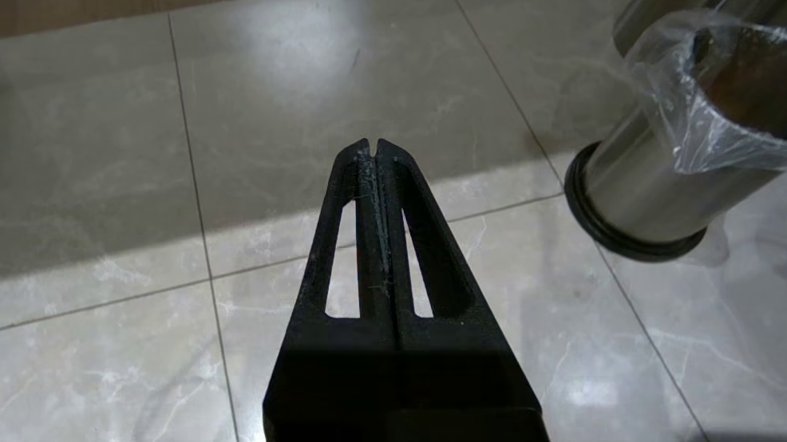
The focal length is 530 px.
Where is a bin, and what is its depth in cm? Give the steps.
Position in the image: (634, 179)
Endpoints: (646, 32), (739, 201)
Apparent size = sqrt((739 - 646)**2 + (201 - 32)**2) = 193 px
Actual size ~ 25.1 cm
Depth = focal length * actual size / apparent size = 530 * 25.1 / 193 = 68.9 cm
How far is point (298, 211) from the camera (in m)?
0.861
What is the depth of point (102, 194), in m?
0.867
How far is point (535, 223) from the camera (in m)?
0.860
